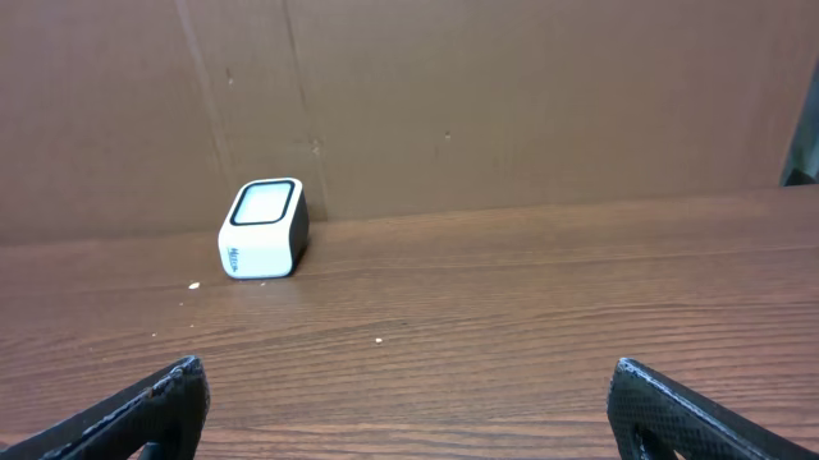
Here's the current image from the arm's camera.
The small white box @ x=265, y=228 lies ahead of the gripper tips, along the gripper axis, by 0.379 m.
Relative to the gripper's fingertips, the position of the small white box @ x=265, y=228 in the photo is higher.
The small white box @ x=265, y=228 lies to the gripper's left.
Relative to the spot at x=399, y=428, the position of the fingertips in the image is higher.
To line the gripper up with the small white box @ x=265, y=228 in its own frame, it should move 0.171 m to the left and 0.135 m down.
